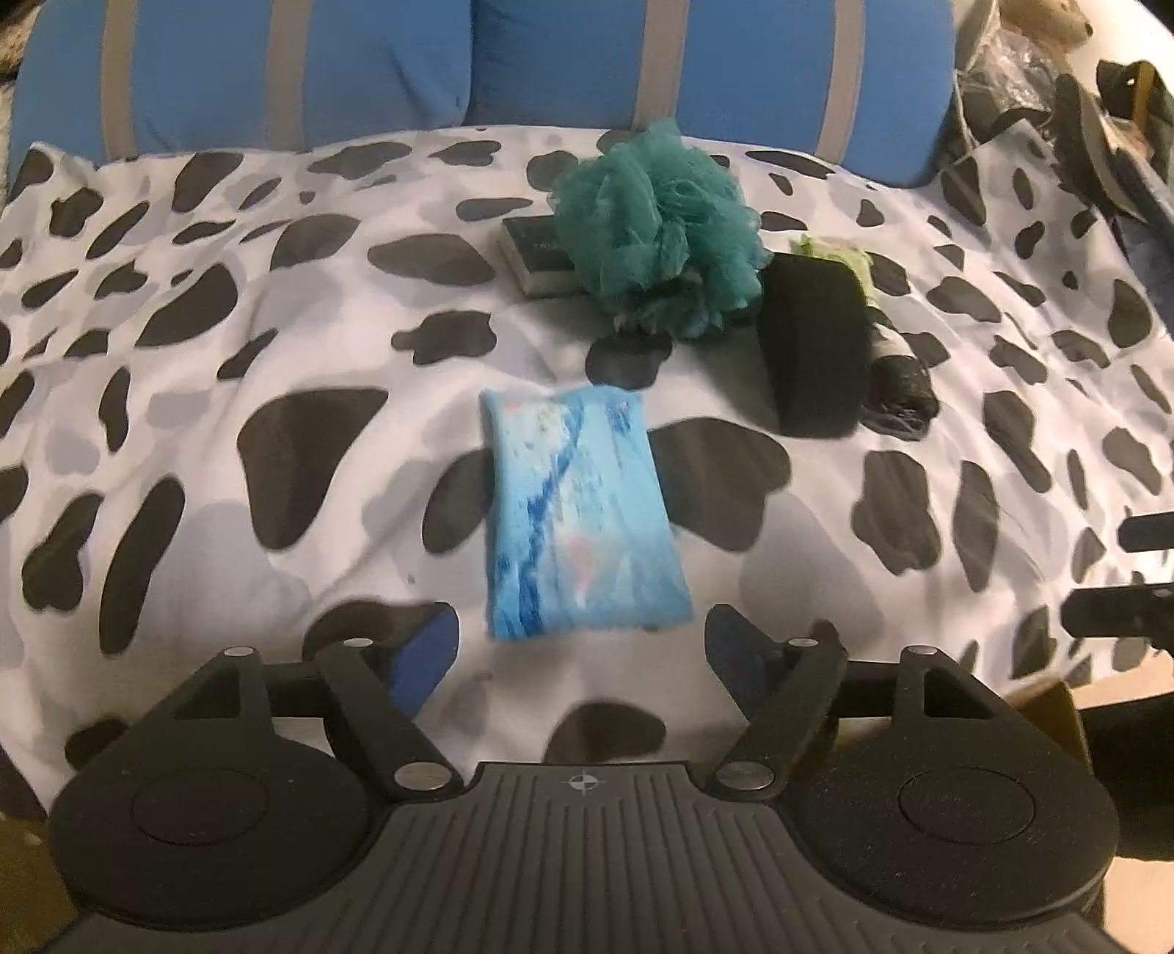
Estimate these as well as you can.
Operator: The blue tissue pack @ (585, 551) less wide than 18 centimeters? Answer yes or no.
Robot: Yes
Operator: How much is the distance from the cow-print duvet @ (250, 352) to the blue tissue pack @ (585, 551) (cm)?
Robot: 22.5
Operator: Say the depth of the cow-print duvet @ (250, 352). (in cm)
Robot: 26.6
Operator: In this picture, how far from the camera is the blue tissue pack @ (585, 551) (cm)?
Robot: 21.5
